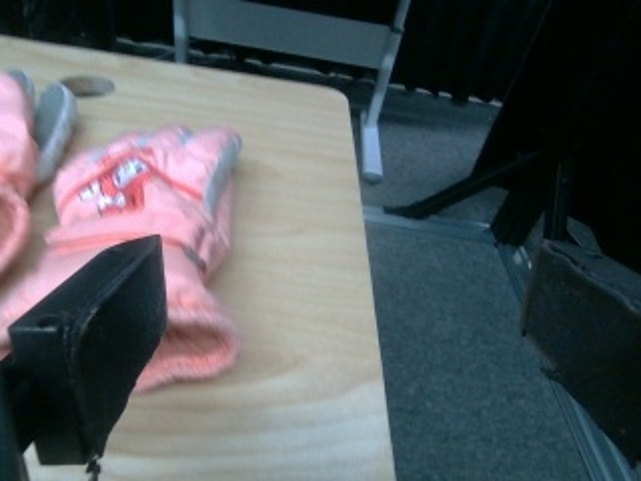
Give me the depth of the point at [411, 217]. In cm, please.
roughly 140.4 cm

How far away does the point at [237, 63] sit from the point where this was shot in cm?
roughly 195.7 cm

How far is the point at [165, 77] from me, looking through this camera in cm?
roughly 42.9 cm

depth check: the pink ski gloves at [147, 201] vs the point at [413, 381], which is farther
the point at [413, 381]

Which is closer to the camera if you compare the point at [243, 413] and the point at [451, 393]?
the point at [243, 413]

How far back from the lens is the point at [243, 369] in cm?
roughly 20.7 cm

What distance separates the point at [411, 217] from the pink ski gloves at [147, 201] in cm?
roughly 125.7 cm

How far off is the point at [165, 77] from the point at [413, 381] in cm?
roughly 80.8 cm

